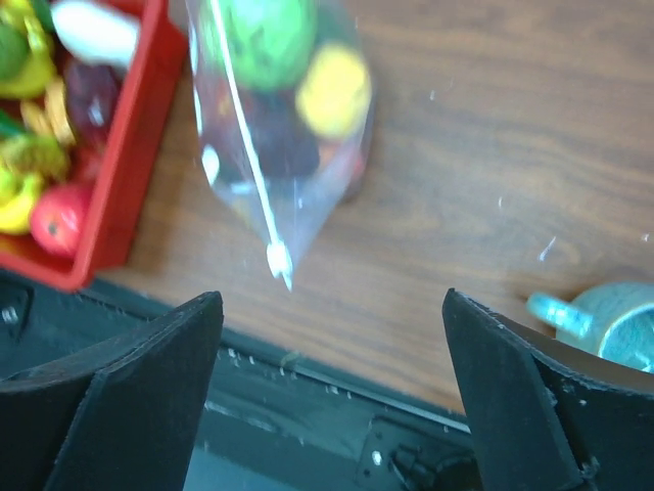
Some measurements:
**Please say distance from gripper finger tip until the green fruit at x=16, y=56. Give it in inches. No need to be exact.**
18 in.

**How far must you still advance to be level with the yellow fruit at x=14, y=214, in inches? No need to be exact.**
Around 8 in forward.

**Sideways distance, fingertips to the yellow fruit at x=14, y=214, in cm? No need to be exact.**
From here, 33 cm left.

